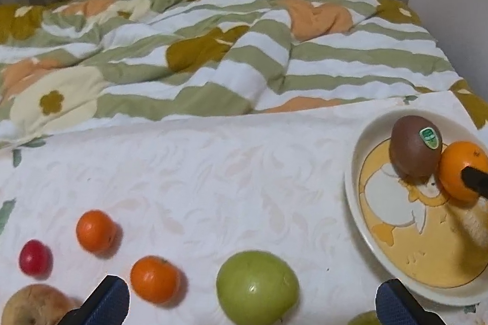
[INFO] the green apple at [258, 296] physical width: 5.1 cm
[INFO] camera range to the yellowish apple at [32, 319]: 14.2 cm
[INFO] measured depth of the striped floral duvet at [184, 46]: 60.1 cm
